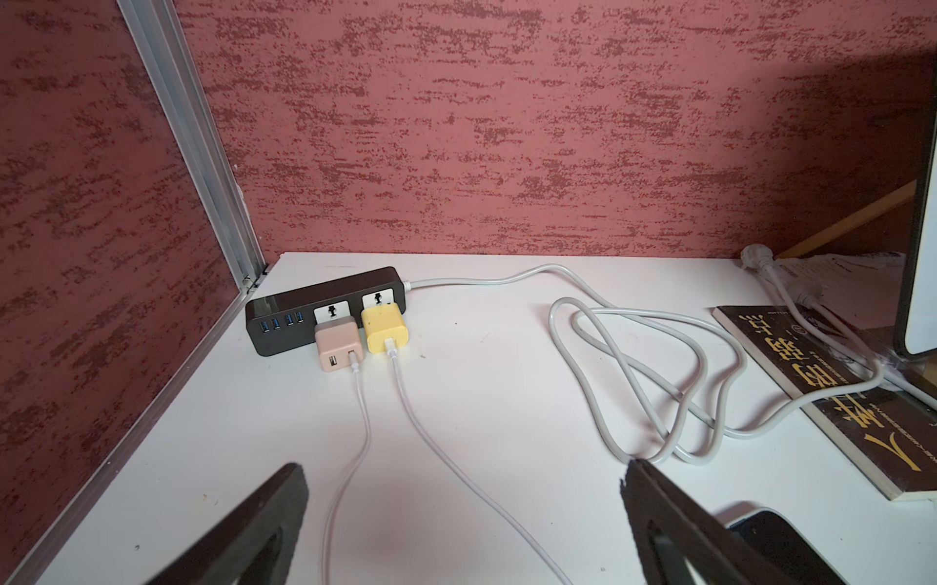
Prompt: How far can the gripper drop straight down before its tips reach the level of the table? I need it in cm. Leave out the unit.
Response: 16.2

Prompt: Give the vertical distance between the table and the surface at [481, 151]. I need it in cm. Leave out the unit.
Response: 14.3

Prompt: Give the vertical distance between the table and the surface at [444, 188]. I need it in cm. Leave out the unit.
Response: 9.6

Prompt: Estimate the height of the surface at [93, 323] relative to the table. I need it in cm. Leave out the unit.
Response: 5.4

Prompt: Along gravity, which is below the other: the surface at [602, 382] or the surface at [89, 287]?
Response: surface at [602, 382]

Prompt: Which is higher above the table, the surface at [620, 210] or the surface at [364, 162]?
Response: surface at [364, 162]

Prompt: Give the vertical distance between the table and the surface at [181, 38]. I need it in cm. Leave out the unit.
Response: 24.4

